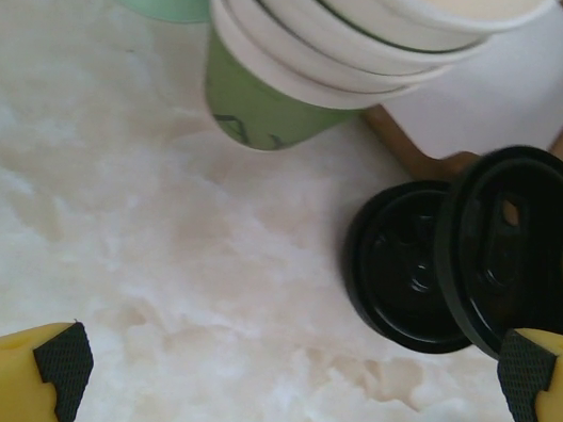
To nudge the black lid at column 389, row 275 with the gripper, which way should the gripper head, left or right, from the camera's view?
right
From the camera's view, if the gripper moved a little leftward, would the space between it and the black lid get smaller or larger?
larger
